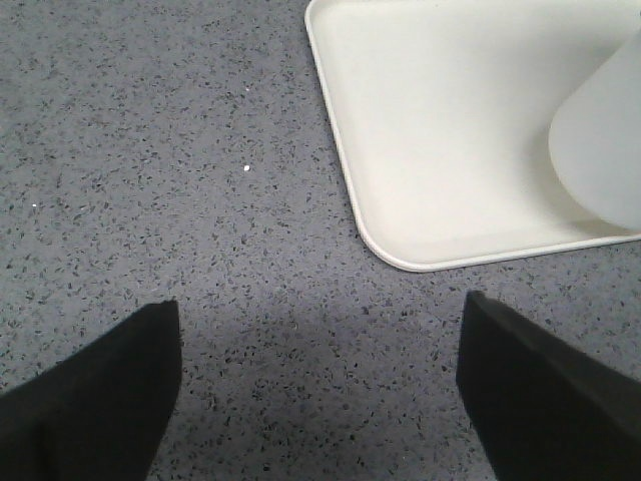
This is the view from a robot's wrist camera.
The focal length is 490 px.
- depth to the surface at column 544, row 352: 0.086 metres
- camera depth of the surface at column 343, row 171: 0.279 metres
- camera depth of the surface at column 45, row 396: 0.069 metres
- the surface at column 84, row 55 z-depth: 0.313 metres
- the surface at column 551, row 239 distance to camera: 0.285 metres
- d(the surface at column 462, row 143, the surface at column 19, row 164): 0.259 metres
